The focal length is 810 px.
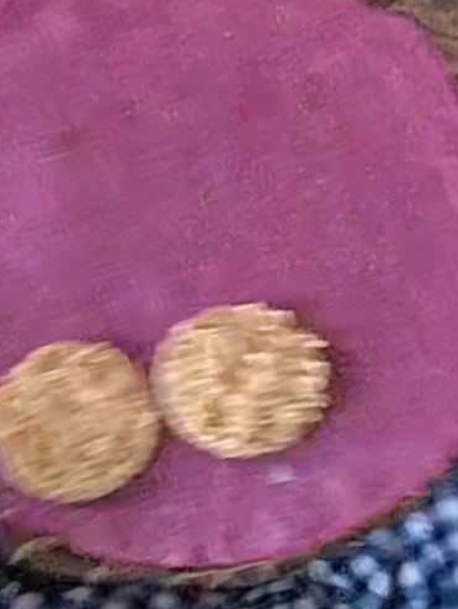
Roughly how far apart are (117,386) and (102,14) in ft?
0.781

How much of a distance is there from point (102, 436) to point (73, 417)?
0.055 feet

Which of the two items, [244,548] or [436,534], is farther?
[436,534]

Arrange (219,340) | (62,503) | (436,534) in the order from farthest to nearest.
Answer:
(436,534), (219,340), (62,503)

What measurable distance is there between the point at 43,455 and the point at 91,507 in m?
0.033

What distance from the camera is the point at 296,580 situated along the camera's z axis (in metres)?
0.474

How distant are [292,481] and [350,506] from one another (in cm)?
2.9

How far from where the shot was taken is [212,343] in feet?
1.309

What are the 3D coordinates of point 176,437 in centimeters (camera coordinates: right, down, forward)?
(-2.5, 6.4, 38.2)

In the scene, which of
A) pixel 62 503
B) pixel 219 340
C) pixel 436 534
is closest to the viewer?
pixel 62 503

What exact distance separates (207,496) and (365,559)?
0.136 meters

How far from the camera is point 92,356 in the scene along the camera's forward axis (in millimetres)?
393

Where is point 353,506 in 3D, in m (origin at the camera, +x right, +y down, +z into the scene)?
(0.058, 0.094, 0.375)

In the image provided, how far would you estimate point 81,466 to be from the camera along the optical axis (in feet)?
1.215

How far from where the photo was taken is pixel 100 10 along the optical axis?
492mm

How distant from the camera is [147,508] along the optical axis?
0.369 metres

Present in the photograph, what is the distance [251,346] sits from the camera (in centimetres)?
39.5

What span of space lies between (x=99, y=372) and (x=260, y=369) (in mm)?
78

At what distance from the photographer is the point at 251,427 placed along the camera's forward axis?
0.384m

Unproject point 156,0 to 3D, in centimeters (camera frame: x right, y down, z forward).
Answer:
(-4.4, -18.1, 49.6)

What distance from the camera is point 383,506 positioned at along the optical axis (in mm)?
374

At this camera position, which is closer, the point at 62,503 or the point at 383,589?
the point at 62,503

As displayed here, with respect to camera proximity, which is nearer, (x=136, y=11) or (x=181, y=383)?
(x=181, y=383)
